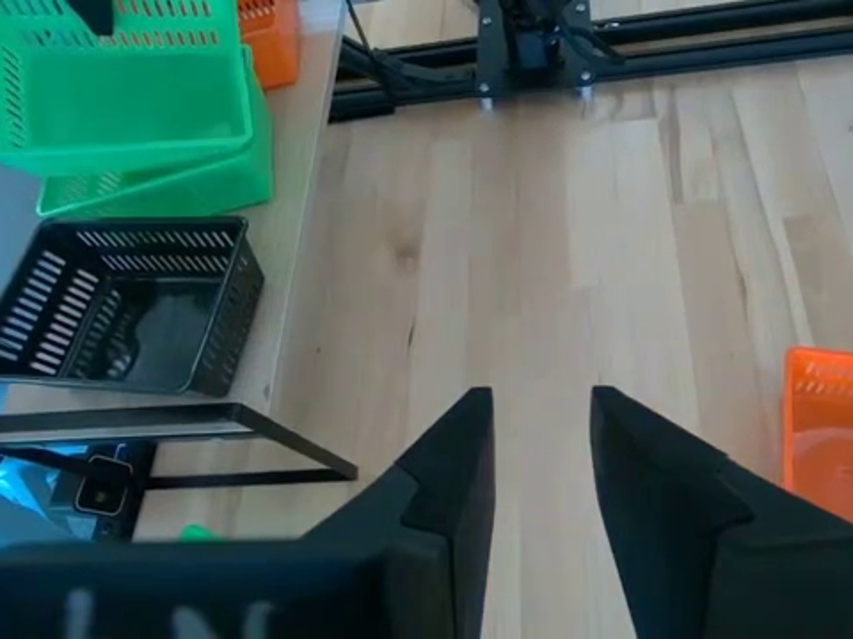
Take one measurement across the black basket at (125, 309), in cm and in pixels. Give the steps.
Real size ≈ 15.5 cm
Edge pixels: (2, 297), (254, 308)
Size in the image = √((254 - 2)² + (308 - 297)²) = 252 px
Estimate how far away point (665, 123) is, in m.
0.577
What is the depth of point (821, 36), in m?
0.573
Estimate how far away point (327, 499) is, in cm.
46.6
